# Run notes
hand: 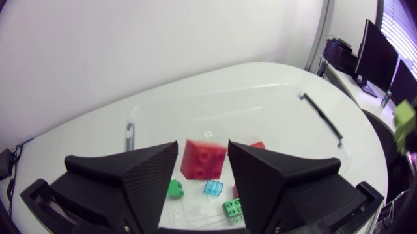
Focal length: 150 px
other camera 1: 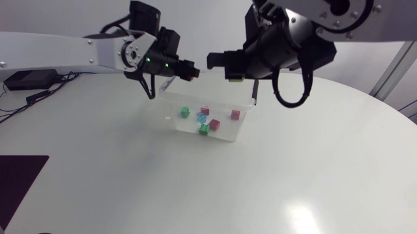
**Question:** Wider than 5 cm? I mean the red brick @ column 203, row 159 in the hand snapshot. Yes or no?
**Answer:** no

